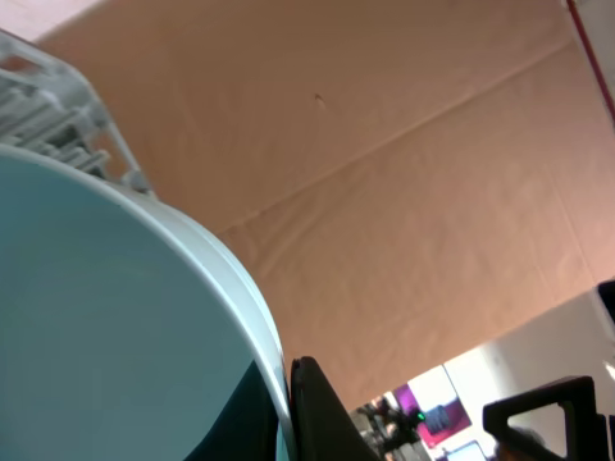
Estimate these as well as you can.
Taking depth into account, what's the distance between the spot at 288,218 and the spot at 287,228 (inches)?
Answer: ~0.7 inches
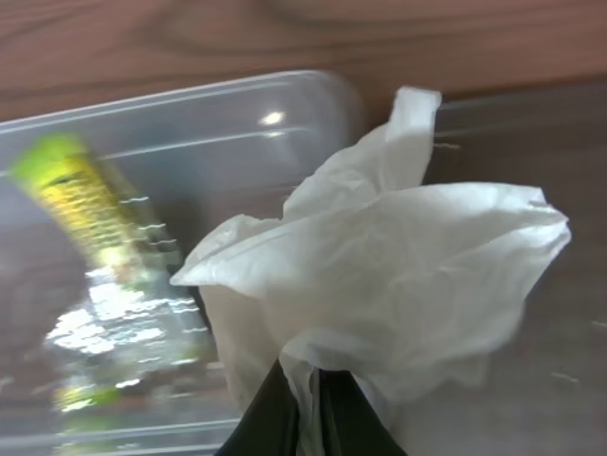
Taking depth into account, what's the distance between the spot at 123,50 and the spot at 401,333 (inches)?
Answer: ~11.7 inches
